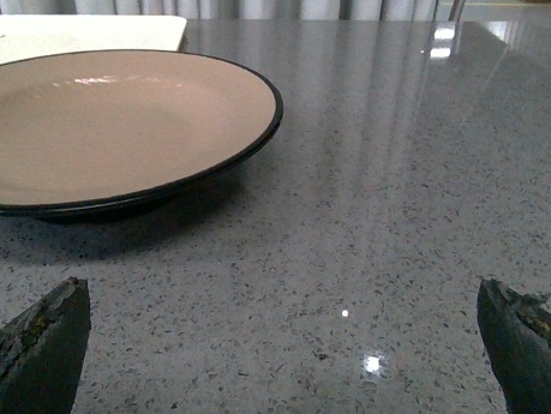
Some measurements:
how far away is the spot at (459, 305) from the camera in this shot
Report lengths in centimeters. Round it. 22 cm.
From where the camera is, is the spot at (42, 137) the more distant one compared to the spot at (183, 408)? yes
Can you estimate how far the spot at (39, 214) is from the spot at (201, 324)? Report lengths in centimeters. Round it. Around 8 cm, point to point.
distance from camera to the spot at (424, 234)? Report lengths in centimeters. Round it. It's 26 cm away.
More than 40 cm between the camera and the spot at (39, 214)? no
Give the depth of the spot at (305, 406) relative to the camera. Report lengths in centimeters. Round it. It's 17 cm away.
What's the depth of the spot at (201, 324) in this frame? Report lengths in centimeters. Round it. 20 cm, roughly.
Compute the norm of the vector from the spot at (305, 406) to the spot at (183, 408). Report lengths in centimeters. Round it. roughly 4 cm
